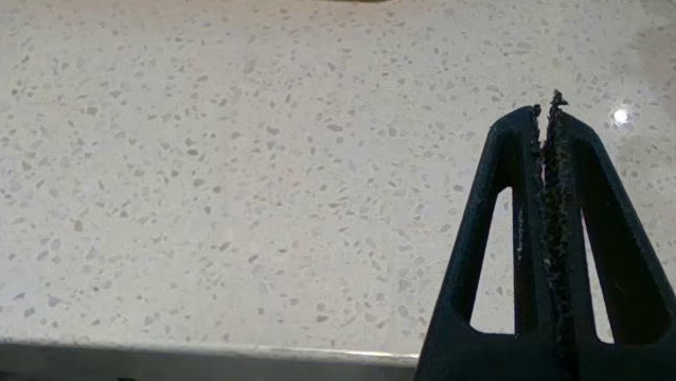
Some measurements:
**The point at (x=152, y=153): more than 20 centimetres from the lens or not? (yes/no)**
Yes.

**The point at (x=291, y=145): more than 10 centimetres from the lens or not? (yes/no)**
Yes.

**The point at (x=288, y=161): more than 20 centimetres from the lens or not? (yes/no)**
Yes.

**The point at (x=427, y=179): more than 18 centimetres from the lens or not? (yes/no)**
Yes.

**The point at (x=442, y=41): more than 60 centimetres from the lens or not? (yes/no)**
No.

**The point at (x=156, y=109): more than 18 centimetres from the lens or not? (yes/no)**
Yes.

